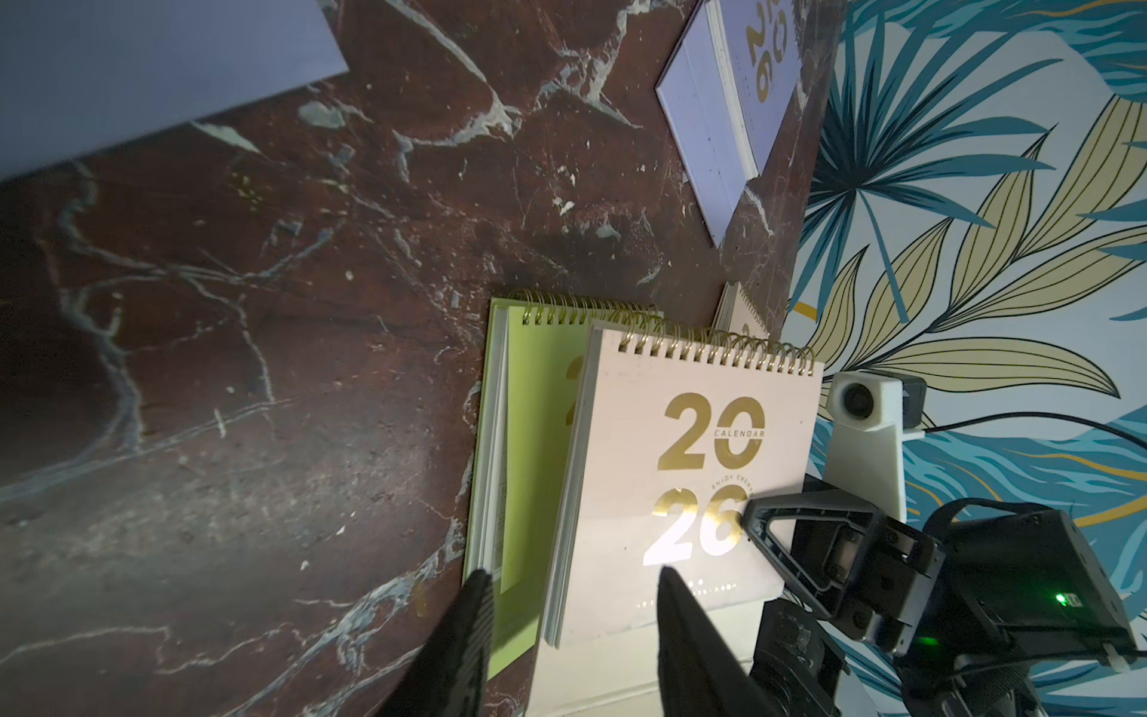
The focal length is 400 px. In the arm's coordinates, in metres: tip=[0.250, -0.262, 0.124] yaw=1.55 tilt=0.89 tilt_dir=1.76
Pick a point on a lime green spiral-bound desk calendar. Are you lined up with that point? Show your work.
Lime green spiral-bound desk calendar: pixel (533, 434)
Spot straight below the gripper: (366, 439)
Error right in the picture ~ 0.069 m
Error up in the picture ~ -0.020 m
Picture right, in the arm's axes = (cos(yaw), sin(yaw)) = (cos(1.55), sin(1.55)) = (0.021, 1.000)
Picture up, in the arm's axes = (-sin(yaw), cos(yaw)) = (-1.000, 0.021)
Move = error right * picture right + error up * picture up = 0.069 * (0.021, 1.000) + (-0.020) * (-1.000, 0.021) = (0.021, 0.069) m
Target = tip + move = (0.250, -0.262) + (0.021, 0.069) = (0.271, -0.193) m
Length of the move = sqrt(0.021**2 + 0.069**2) = 0.072 m
Lined up (within 0.02 m)? 0.072 >= 0.02, so no
